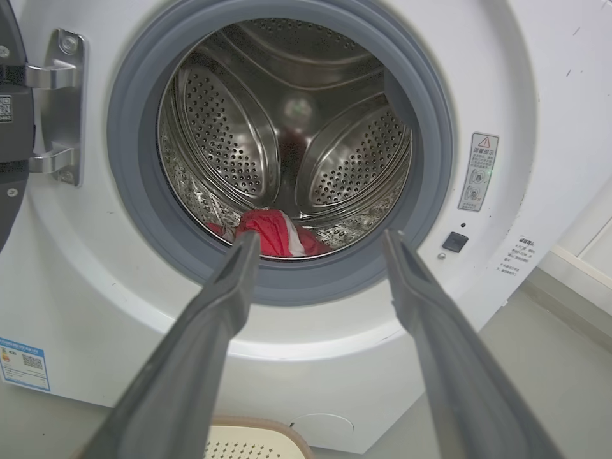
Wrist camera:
| farther from lens, pixel (x=71, y=150) or pixel (x=27, y=252) | pixel (x=27, y=252) |
| pixel (x=328, y=146) or pixel (x=454, y=37) nearer camera | pixel (x=454, y=37) |
| Euclidean distance pixel (x=454, y=37) to pixel (x=27, y=252) | 48 centimetres |
| 3D distance between pixel (x=73, y=111) and pixel (x=107, y=23) | 9 centimetres |
| pixel (x=435, y=47) range from camera | 25 centimetres |
| lens-to-pixel (x=73, y=111) distance | 29 centimetres |
